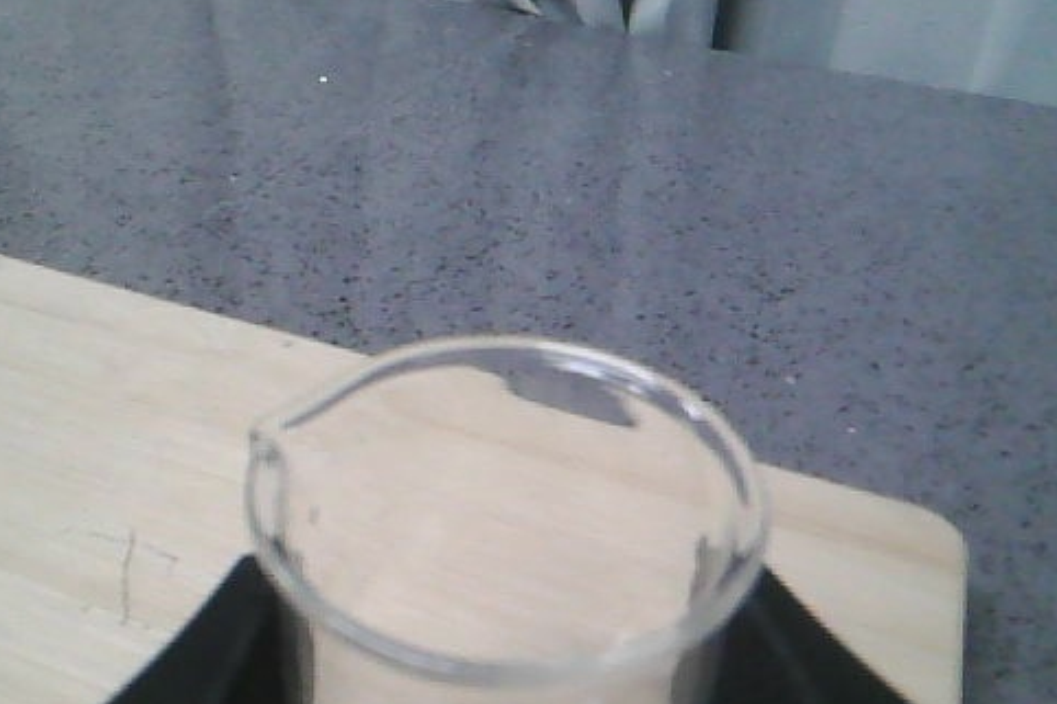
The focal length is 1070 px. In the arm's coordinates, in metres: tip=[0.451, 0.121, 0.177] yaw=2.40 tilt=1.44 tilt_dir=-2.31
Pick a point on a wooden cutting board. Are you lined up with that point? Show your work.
Wooden cutting board: at (25, 430)
Where the gripper would land if lowered vertically: below the image
Gap right in the image ~ -0.088 m
Gap up in the image ~ 0.081 m
Image right, in the arm's axes = (cos(yaw), sin(yaw)) = (cos(2.40), sin(2.40)) = (-0.737, 0.675)
Image up, in the arm's axes = (-sin(yaw), cos(yaw)) = (-0.675, -0.737)
Move = gap right * image right + gap up * image up = -0.088 * (-0.737, 0.675) + 0.081 * (-0.675, -0.737) = (0.010, -0.119) m
New position = tip + move = (0.451, 0.121) + (0.010, -0.119) = (0.461, 0.002) m
Length of the move = sqrt(0.010**2 + (-0.119)**2) = 0.119 m
Lined up (within 0.02 m)? 0.119 >= 0.02, so no
